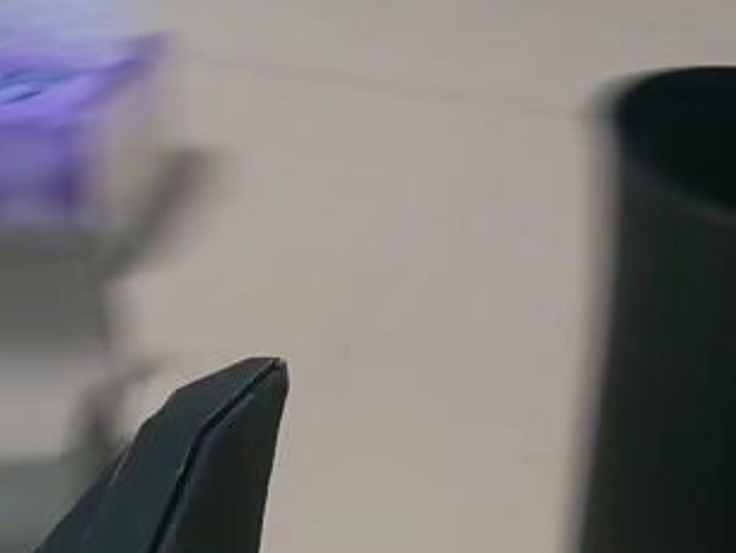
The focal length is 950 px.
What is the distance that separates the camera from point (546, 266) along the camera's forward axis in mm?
357

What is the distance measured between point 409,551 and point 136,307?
0.459ft

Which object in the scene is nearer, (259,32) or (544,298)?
(544,298)

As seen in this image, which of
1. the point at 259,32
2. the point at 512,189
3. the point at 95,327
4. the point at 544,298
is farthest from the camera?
the point at 259,32

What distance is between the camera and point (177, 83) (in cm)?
51.1

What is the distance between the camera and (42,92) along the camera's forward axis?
0.32 m

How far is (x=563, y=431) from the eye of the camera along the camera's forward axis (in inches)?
10.86

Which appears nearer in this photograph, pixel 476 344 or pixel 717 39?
pixel 476 344

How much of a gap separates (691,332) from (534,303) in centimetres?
17.5

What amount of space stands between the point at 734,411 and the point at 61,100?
0.24 meters

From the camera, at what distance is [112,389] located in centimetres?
28.8

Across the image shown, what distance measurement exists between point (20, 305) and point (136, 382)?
0.134 ft

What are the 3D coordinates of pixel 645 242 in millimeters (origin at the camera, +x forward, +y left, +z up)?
(164, -49, 6)

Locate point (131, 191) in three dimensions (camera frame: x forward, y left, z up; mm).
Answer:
(368, 89, 32)

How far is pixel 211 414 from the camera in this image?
0.10 m

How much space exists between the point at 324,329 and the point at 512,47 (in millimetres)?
329

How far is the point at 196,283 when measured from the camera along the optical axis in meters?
0.34

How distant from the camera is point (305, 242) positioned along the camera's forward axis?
0.37 metres

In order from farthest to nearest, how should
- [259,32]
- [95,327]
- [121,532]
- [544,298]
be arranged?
1. [259,32]
2. [544,298]
3. [95,327]
4. [121,532]

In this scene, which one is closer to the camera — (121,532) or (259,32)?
(121,532)

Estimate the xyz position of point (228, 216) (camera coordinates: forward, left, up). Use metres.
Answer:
(0.385, 0.055, 0.024)

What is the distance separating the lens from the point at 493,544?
23.8 centimetres

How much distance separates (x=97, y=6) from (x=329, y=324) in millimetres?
140
